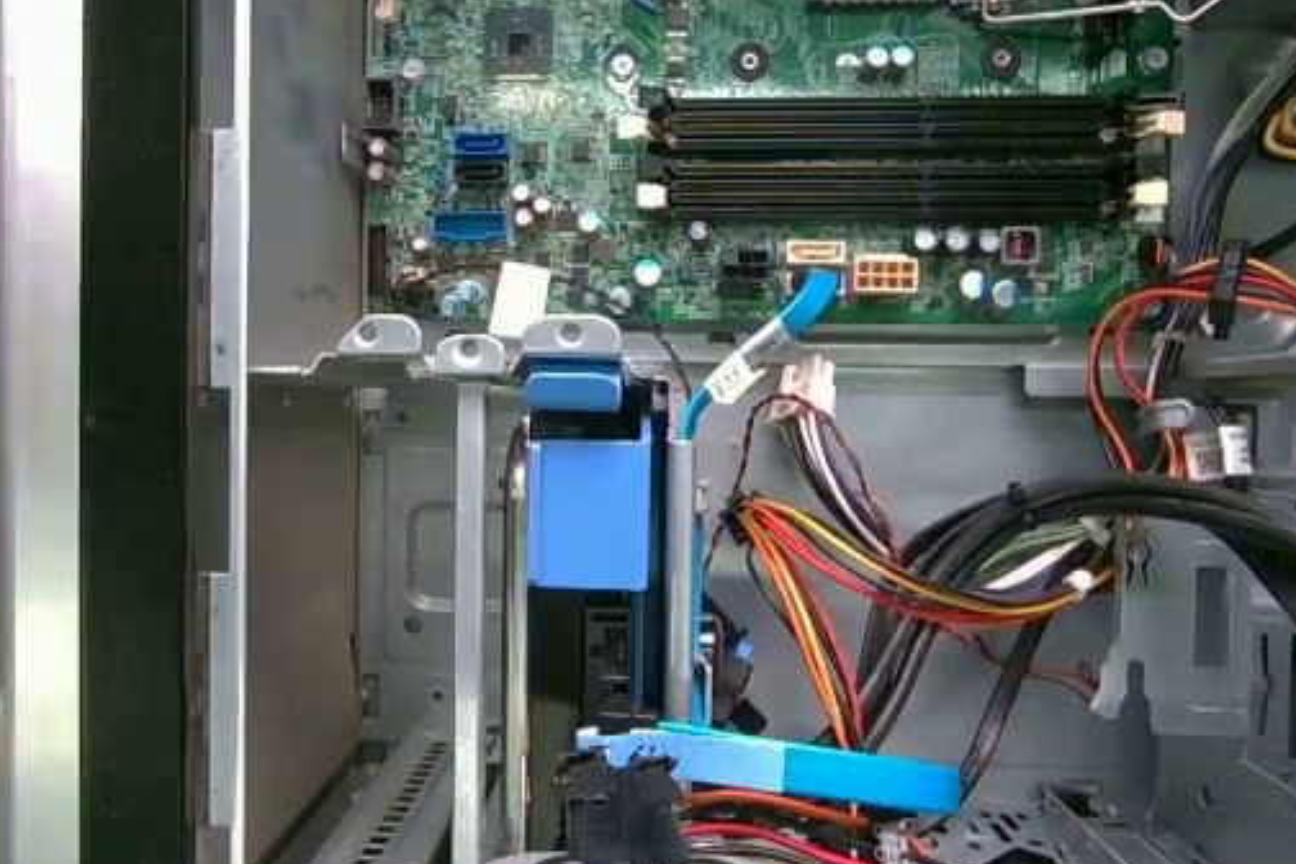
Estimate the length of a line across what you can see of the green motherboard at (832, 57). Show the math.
True size ≈ 24.4 cm
Opposite edges: (371, 57), (1171, 57)
Size in pixels = 1171 − 371 = 800 px
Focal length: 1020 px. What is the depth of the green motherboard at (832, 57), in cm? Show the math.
Depth = focal length × true size / size in pixels = 1020 × 24.4 / 800 = 31.1 cm
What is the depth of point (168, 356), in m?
0.171
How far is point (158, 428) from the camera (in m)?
0.171
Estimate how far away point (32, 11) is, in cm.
35.5
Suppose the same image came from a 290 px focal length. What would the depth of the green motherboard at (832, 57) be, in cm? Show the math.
Depth = focal length × true size / size in pixels = 290 × 24.4 / 800 = 8.8 cm
